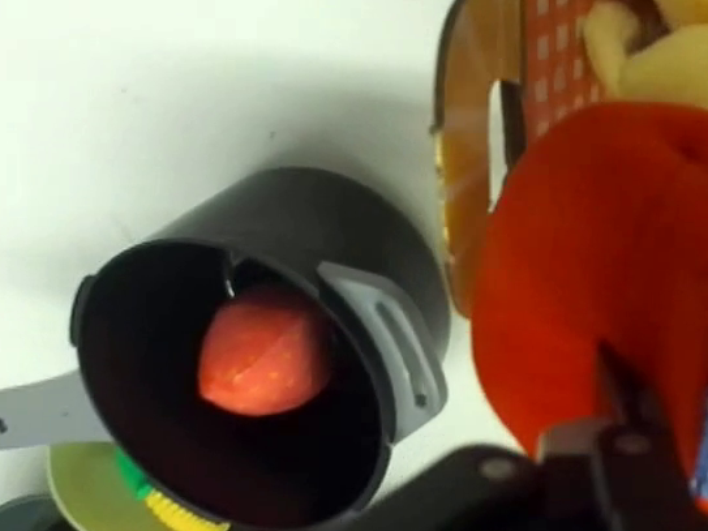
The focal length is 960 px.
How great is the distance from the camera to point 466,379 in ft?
1.287

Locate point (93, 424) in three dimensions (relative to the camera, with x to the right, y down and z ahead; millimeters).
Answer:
(-93, 58, 366)

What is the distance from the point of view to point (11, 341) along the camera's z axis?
47.4 cm

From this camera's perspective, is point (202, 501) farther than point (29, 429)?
No

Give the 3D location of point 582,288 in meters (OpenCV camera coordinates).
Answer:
(0.037, 0.004, 0.153)

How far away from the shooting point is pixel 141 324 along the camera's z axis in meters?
0.359

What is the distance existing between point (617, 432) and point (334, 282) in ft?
0.571

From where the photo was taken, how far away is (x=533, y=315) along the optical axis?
0.522 feet

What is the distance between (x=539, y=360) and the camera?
0.525ft

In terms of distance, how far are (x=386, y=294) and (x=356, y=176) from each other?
8.8 cm

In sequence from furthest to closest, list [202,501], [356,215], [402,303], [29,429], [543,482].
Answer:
1. [29,429]
2. [202,501]
3. [356,215]
4. [402,303]
5. [543,482]

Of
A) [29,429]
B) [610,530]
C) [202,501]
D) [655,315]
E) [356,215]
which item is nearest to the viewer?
[610,530]

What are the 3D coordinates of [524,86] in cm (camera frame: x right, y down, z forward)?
(3.9, -4.1, 21.5)

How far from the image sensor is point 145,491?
368 mm

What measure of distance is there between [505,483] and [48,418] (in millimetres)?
293

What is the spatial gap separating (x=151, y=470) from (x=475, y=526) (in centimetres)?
26.7

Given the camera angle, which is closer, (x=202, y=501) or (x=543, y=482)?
(x=543, y=482)

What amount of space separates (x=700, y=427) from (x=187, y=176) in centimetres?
28.5

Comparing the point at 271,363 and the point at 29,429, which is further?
the point at 29,429

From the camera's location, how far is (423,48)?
1.088ft

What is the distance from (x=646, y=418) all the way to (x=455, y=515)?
38 millimetres

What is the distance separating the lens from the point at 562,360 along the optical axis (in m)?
0.156

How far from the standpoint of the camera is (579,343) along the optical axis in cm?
15.2
